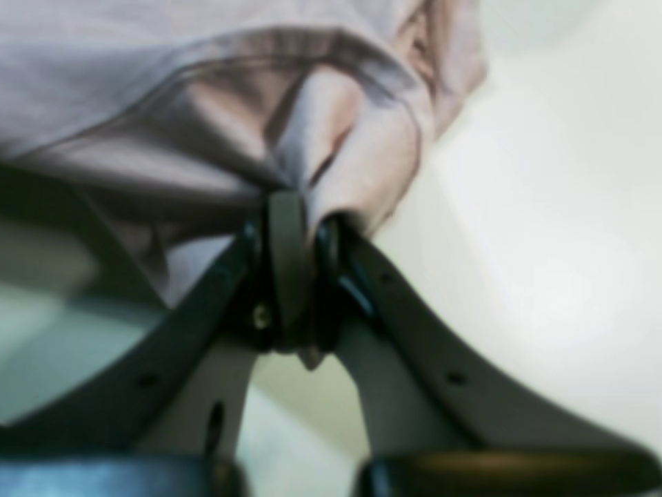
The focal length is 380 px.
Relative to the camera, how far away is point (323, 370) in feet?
0.585

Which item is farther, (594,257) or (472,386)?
(594,257)

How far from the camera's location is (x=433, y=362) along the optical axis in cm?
6.1

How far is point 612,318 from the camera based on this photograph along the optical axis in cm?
19.0

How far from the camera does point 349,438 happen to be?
17.2 cm

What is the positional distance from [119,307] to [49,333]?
0.036m

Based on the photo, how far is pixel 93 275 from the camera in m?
0.181

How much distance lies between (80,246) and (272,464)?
0.465 ft

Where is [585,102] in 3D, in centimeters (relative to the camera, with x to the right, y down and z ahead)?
(13.8, -8.0, 21.5)

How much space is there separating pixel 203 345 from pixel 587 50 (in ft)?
0.866

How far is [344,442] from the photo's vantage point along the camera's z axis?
0.562 ft

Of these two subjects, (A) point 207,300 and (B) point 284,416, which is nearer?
(A) point 207,300

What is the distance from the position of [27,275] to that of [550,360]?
0.847 feet

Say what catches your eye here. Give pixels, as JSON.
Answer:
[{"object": "t-shirt", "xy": [138, 83]}]

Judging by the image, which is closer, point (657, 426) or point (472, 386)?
point (472, 386)

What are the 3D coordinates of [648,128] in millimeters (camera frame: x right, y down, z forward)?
(170, -65, 214)

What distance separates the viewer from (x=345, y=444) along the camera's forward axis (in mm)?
171

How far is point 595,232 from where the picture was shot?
0.652 feet
